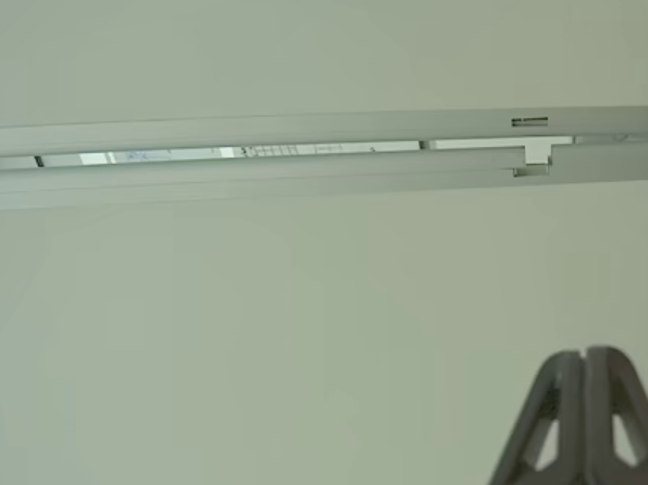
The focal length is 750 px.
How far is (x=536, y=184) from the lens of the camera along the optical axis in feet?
2.09

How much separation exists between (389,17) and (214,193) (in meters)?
0.21

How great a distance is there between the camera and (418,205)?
670 millimetres

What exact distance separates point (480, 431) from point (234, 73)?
410mm

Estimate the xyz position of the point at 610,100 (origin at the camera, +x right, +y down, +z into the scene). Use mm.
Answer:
(232, -121, 596)

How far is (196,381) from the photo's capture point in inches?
31.20

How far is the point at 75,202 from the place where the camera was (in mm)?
728

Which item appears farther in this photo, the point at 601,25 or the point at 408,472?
the point at 408,472

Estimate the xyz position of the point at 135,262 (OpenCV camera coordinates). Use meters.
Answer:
(-0.161, 0.021, 0.752)

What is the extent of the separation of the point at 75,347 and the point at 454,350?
1.176 ft

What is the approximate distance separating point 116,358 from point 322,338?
0.20 metres

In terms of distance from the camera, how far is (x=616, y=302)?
0.67m

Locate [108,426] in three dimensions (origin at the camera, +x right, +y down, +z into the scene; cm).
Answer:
(-20.9, 18.8, 83.7)

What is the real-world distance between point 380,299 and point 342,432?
0.535ft

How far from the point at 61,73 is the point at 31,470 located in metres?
0.43

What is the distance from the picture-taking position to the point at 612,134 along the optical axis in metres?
0.60

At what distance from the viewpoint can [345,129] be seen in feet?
2.14

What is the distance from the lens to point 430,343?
725mm

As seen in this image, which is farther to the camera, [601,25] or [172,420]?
[172,420]

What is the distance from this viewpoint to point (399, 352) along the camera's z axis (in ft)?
2.41
